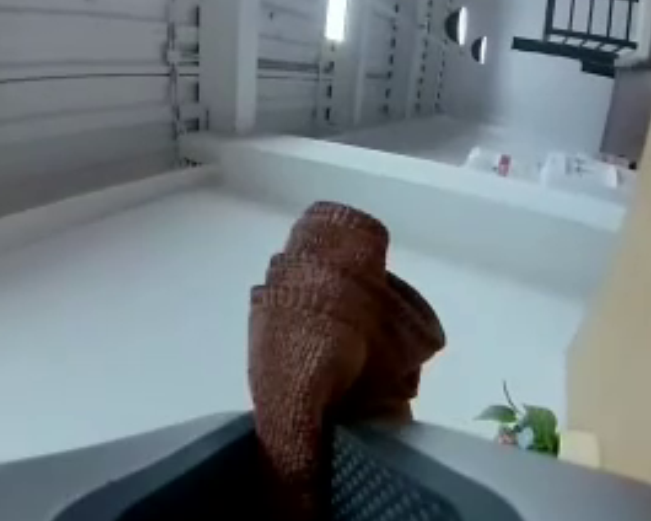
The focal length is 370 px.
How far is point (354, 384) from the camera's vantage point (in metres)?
0.110

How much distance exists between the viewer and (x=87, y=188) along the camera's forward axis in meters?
1.808

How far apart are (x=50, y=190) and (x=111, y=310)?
43.93 inches

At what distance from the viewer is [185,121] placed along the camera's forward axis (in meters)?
2.250

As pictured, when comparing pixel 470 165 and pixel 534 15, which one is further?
pixel 534 15

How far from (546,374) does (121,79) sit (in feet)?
7.680

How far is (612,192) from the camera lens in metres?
1.685

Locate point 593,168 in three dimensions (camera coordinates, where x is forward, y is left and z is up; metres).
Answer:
(1.853, -1.563, 0.496)

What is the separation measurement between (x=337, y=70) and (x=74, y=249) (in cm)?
320.7

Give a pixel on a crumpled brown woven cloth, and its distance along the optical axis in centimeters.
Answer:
[327,315], 10.5 centimeters

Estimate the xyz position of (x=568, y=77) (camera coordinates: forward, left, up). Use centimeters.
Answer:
(430.8, -346.9, 247.3)

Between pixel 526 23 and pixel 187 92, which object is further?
pixel 526 23

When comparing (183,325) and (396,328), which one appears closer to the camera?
(396,328)

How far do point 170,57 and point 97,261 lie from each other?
147.4 cm

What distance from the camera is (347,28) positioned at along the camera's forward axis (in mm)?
3313

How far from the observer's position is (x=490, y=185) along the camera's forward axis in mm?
1591

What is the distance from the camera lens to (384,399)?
0.374 ft

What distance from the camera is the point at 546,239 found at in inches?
52.60
